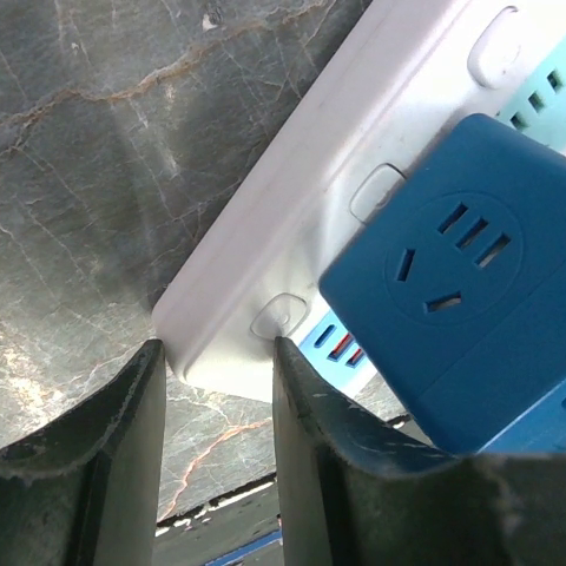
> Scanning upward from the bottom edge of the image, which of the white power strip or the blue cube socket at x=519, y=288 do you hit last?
The white power strip
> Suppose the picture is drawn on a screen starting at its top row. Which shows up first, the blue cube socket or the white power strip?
The white power strip
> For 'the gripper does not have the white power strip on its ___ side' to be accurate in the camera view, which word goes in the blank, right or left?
Left
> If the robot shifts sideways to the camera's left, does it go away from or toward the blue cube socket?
Away from
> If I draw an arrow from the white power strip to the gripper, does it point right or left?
Left
